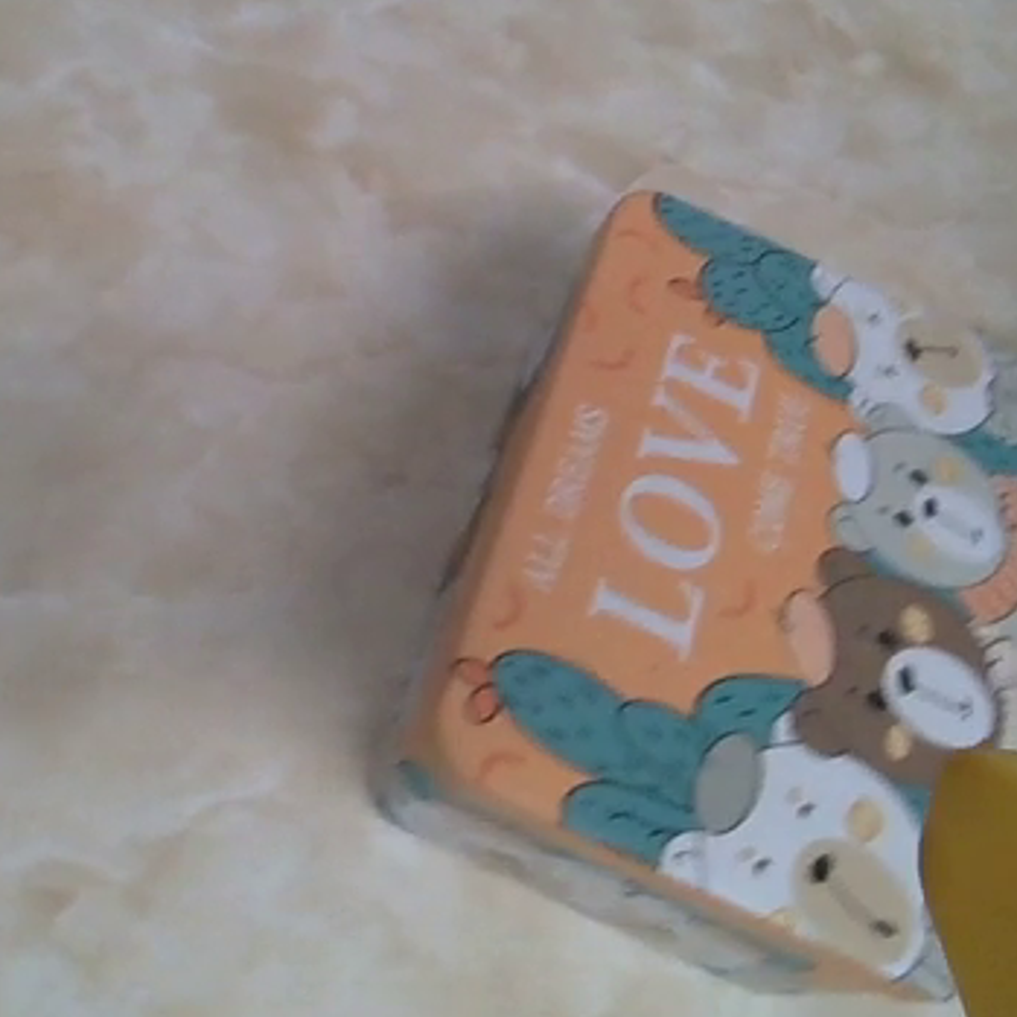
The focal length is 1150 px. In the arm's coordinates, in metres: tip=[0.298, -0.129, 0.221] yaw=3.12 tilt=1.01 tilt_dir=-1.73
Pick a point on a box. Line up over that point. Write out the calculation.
Box: at (735, 581)
Where the gripper would land: (158, 978)
Gap right in the picture ≈ 0.120 m
Gap up in the picture ≈ 0.080 m
Picture right, in the arm's axes = (cos(yaw), sin(yaw)) = (cos(3.12), sin(3.12)) = (-1.000, 0.022)
Picture up, in the arm's axes = (-sin(yaw), cos(yaw)) = (-0.022, -1.000)
Move = gap right × picture right + gap up × picture up = 0.120 × (-1.000, 0.022) + 0.080 × (-0.022, -1.000) = (-0.122, -0.077) m
New position = tip + move = (0.298, -0.129) + (-0.122, -0.077) = (0.176, -0.206) m
Distance to move = √((-0.122)² + (-0.077)²) = 0.144 m
Lined up already (within 0.02 m)? 0.144 ≥ 0.02, so no
